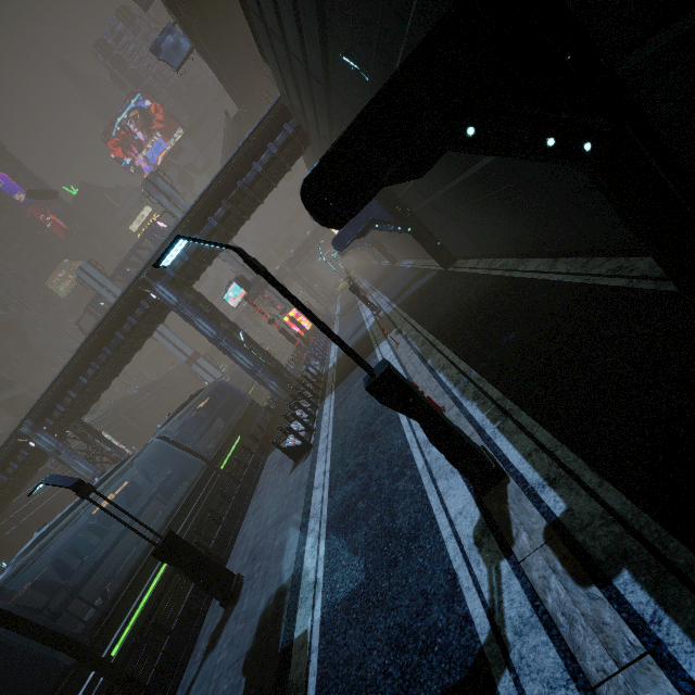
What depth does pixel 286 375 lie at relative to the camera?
2450 cm

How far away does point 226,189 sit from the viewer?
19.8 metres

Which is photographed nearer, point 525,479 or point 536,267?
point 525,479

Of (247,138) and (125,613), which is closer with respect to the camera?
(125,613)

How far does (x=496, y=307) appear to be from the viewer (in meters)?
9.53

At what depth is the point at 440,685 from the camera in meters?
3.85

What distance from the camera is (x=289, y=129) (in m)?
19.0

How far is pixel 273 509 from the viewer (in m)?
11.8

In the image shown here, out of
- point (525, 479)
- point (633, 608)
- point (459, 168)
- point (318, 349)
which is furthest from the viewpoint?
point (318, 349)

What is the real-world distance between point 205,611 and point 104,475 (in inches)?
277

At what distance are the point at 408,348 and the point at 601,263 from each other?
6568mm

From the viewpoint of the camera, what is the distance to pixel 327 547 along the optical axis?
757 centimetres

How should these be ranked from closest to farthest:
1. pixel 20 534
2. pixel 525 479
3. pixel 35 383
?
1. pixel 525 479
2. pixel 20 534
3. pixel 35 383

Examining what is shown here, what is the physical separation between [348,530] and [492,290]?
7857mm

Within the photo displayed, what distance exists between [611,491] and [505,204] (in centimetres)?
758

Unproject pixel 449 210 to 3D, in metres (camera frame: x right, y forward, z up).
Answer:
(3.52, 12.04, 4.76)

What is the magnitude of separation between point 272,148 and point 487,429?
19.2 metres

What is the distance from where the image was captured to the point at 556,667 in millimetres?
3225

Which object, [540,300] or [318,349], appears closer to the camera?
[540,300]

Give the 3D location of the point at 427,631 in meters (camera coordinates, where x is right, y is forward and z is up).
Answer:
(1.02, 4.42, -3.61)

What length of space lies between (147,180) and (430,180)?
4224cm

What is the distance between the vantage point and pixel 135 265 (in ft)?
160

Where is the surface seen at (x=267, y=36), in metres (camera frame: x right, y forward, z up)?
(-2.84, 12.35, 11.06)
